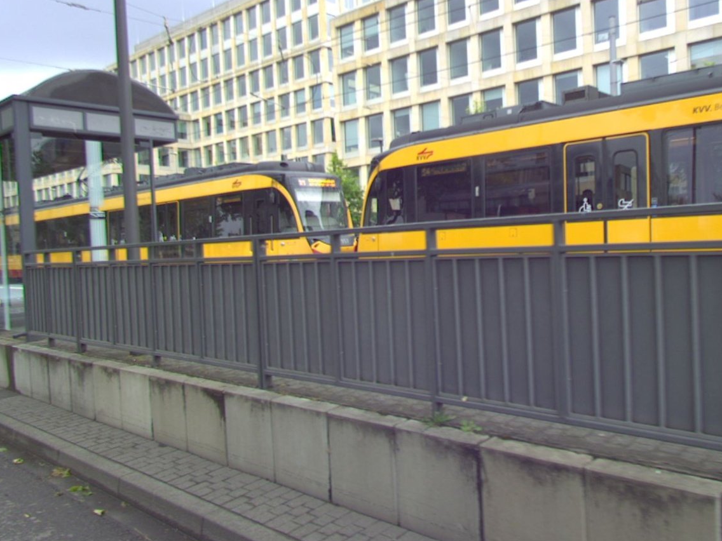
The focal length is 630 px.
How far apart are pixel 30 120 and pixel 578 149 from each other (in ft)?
26.7

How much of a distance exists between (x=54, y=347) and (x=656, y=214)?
844 centimetres

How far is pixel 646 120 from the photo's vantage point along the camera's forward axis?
9.74 m

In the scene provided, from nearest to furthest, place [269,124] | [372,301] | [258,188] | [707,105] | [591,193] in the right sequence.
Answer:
1. [372,301]
2. [707,105]
3. [591,193]
4. [258,188]
5. [269,124]

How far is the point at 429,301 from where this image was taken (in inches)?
120

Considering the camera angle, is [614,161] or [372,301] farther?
[614,161]

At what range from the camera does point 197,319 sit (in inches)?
179

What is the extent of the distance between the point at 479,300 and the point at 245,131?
262 ft

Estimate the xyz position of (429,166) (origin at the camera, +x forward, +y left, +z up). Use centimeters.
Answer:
(1308, -144, 212)

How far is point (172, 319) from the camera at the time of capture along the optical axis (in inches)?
189

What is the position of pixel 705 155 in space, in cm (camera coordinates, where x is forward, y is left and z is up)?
(1120, -644, 207)

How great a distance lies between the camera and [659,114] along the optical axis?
31.5 feet

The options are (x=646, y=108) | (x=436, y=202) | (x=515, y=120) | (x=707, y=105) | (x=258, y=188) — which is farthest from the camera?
(x=258, y=188)

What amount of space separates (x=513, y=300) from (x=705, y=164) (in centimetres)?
1047

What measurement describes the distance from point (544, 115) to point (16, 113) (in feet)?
27.1

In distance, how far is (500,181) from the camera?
1458 centimetres

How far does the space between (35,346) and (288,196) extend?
10594mm

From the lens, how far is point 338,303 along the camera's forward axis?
11.5 ft

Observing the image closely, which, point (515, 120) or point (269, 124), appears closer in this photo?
point (515, 120)

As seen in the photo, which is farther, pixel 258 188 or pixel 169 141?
pixel 258 188

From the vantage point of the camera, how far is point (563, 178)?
35.5 ft

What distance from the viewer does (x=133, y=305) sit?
528 cm

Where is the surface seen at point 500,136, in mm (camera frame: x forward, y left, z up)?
(11768, -2665, 2468)
